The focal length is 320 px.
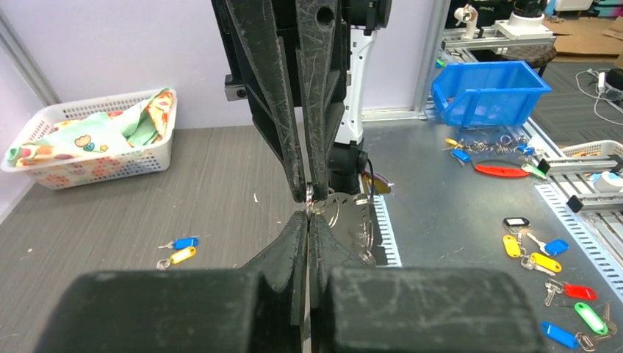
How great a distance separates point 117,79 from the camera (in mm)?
839

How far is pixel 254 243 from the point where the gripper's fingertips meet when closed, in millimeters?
492

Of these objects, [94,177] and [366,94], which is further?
[366,94]

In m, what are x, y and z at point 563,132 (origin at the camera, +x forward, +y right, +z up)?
(2.163, 1.735, 0.315)

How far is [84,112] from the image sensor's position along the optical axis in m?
0.838

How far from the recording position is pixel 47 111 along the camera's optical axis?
2.652 feet

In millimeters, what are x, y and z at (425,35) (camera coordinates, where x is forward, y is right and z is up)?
(795, 286, 359)

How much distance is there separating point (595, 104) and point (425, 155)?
2.543m

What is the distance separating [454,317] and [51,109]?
1060mm

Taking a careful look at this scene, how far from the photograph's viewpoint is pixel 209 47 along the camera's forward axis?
31.41 inches

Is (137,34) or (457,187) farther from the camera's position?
(137,34)

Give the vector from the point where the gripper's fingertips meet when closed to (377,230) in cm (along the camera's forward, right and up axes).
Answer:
(47.9, 13.4, -8.5)

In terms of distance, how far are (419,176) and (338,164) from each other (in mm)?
235

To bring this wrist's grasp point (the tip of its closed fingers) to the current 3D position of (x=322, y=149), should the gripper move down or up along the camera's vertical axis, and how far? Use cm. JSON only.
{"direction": "up", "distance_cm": 3.1}

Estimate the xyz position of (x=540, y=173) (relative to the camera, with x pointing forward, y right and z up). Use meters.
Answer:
(0.715, 0.521, 0.010)

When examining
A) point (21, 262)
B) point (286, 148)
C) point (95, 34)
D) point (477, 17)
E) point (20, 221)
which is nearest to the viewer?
point (286, 148)

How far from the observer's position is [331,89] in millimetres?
163

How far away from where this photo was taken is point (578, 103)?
242.3 centimetres

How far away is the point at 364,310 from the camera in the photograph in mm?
32

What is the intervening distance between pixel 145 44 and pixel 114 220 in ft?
1.426

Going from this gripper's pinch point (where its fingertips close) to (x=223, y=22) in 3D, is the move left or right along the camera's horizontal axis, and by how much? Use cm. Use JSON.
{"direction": "left", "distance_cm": 4.3}

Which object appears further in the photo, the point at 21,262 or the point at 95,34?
the point at 95,34

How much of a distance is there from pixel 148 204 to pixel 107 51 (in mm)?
413

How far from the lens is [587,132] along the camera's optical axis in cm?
215.3

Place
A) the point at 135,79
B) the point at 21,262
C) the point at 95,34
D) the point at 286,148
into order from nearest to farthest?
the point at 286,148 < the point at 21,262 < the point at 95,34 < the point at 135,79

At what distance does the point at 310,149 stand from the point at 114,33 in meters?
0.851

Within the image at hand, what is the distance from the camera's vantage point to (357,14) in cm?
48.1
